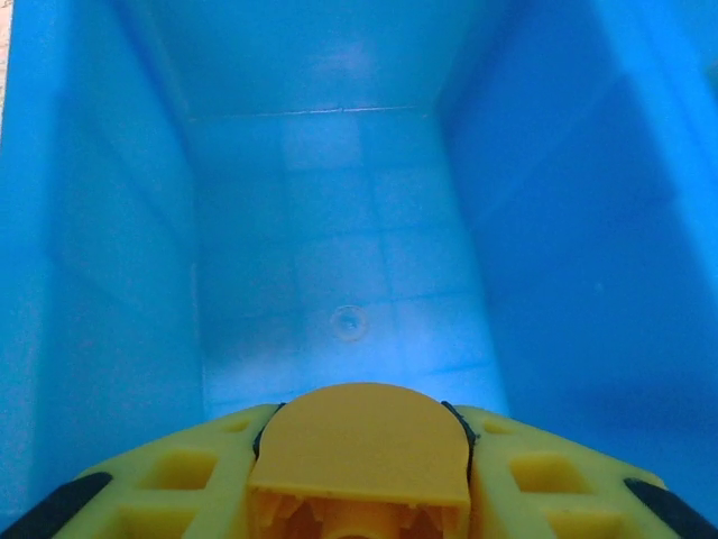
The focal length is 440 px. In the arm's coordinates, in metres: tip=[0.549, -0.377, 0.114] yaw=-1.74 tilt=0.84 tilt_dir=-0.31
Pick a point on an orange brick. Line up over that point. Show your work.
Orange brick: at (357, 439)
Spot straight below the gripper: (364, 429)
Offset right in the image ~ -0.006 m
Offset up in the image ~ -0.002 m
Image right, in the arm's axes = (cos(yaw), sin(yaw)) = (cos(-1.74), sin(-1.74)) = (-0.168, -0.986)
Image up, in the arm's axes = (-sin(yaw), cos(yaw)) = (0.986, -0.168)
Move = offset right * image right + offset up * image up = -0.006 * (-0.168, -0.986) + (-0.002) * (0.986, -0.168) = (-0.001, 0.006) m
Goal = tip + move = (0.549, -0.377) + (-0.001, 0.006) = (0.548, -0.371) m
Length of the move = sqrt((-0.001)**2 + 0.006**2) = 0.006 m
Lined up to begin with (within 0.02 m)? 0.006 < 0.02, so yes
